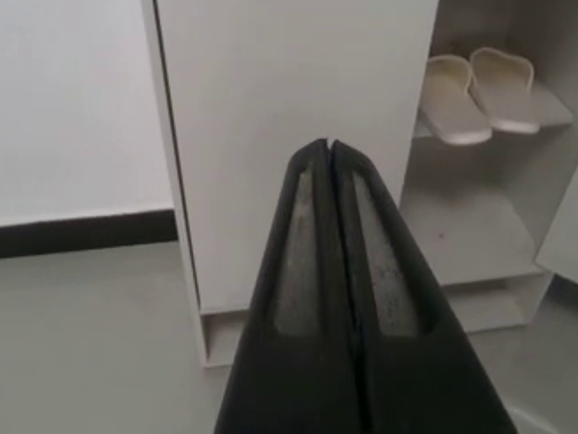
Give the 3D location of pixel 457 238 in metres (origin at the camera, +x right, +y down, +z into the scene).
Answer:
(0.252, 0.031, 0.867)

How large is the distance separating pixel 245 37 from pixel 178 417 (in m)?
0.562

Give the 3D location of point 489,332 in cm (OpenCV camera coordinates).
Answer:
(31.9, 18.4, 92.8)

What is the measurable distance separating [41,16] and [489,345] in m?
0.802

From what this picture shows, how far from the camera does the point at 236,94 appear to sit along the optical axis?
1.713 ft

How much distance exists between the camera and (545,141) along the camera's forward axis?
2.594ft

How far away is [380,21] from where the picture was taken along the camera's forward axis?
0.501m

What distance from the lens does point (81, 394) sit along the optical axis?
83.6cm

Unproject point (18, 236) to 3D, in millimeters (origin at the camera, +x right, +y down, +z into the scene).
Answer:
(-452, 32, 950)

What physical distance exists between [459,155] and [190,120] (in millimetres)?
583

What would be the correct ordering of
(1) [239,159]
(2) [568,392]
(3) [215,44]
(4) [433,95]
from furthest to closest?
(2) [568,392] → (4) [433,95] → (1) [239,159] → (3) [215,44]

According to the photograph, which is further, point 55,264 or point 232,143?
point 55,264

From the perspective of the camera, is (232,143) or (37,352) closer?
(232,143)

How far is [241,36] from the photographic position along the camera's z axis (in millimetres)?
483

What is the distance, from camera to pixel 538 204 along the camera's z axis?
0.829 meters

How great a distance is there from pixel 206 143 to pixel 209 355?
407mm

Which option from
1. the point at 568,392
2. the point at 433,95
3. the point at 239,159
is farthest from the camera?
the point at 568,392

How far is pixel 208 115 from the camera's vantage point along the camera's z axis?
53.1 cm

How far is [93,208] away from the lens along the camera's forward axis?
945mm

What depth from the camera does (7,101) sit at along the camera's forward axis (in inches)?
31.13

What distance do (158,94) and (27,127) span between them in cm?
42.2

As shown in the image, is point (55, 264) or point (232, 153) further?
point (55, 264)

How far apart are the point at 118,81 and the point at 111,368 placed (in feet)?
1.385
